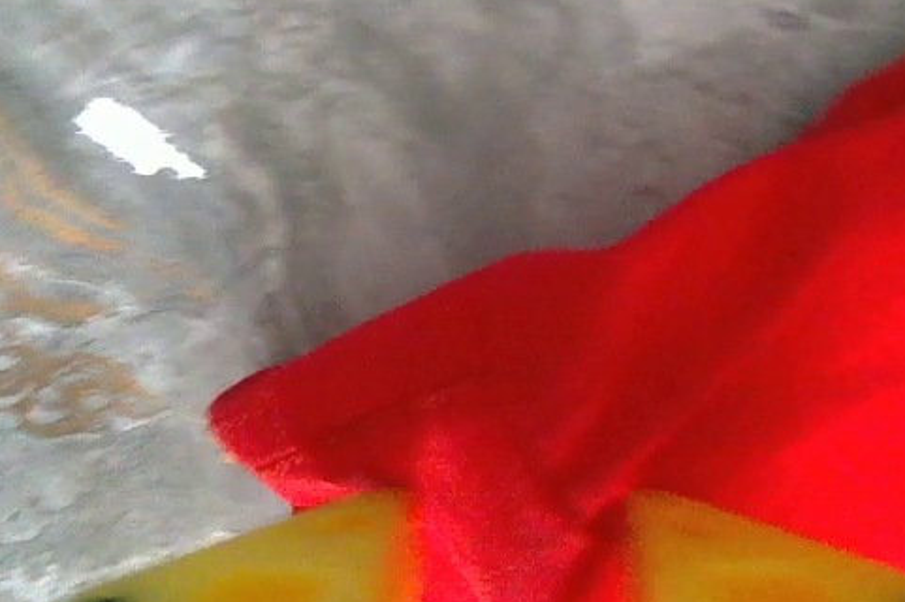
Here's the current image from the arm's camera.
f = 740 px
Operator: How far is it from the fingertips to the red cloth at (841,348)? Use cm.
Robot: 4.9
